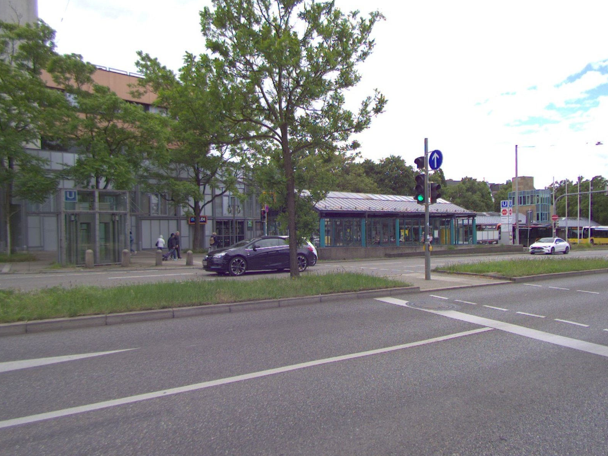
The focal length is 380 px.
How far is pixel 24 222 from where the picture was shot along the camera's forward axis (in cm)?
2805

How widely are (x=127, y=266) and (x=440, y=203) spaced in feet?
85.8

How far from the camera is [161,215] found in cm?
3372

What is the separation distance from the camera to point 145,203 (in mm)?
33101

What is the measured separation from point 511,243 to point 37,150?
132 feet

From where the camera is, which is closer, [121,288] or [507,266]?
[121,288]

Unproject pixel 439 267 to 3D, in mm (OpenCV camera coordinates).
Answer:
(4918, 1393, 13554)

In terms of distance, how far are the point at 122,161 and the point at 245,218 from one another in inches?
723

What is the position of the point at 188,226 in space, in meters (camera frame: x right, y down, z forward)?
(-10.70, -0.09, 35.10)

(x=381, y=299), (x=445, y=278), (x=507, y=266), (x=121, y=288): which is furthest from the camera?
(x=507, y=266)

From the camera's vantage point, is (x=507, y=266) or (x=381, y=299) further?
(x=507, y=266)

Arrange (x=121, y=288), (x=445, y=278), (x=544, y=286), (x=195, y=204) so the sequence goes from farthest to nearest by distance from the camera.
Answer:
(x=195, y=204)
(x=445, y=278)
(x=544, y=286)
(x=121, y=288)

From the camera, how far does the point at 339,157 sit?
36.7 meters

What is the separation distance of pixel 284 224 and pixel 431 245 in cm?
2339

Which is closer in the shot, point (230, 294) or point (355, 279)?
point (230, 294)

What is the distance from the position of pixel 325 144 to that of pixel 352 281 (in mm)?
3667

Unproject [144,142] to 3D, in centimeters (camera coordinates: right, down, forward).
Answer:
(-1115, -573, 2663)

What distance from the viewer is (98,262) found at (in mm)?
17900

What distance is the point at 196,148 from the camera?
820 centimetres

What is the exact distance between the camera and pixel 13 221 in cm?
2794

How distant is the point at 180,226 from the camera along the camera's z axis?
34.7m

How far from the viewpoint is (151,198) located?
33.5 m

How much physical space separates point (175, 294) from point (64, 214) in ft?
47.1
